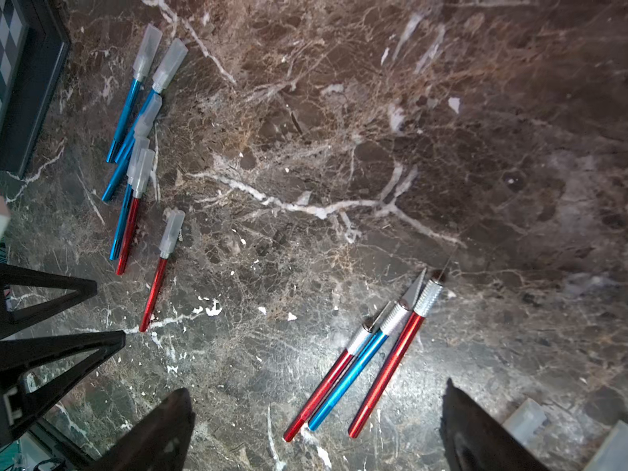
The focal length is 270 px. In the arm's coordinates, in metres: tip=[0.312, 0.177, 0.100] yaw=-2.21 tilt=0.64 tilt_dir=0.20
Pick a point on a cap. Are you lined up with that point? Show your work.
Cap: pixel (151, 41)
Where the gripper would land, going straight down: (380, 328)
Gap right in the picture: about -0.212 m
Gap up in the picture: about 0.218 m
Picture right, in the arm's axes = (cos(yaw), sin(yaw)) = (cos(-2.21), sin(-2.21)) = (-0.597, -0.803)
Picture up, in the arm's axes = (-sin(yaw), cos(yaw)) = (0.803, -0.597)
Move = gap right * picture right + gap up * picture up = -0.212 * (-0.597, -0.803) + 0.218 * (0.803, -0.597) = (0.302, 0.040) m
New position = tip + move = (0.312, 0.177) + (0.302, 0.040) = (0.614, 0.217) m
Length of the move = sqrt(0.302^2 + 0.040^2) = 0.305 m
Lined up (within 0.02 m)? 0.305 >= 0.02, so no
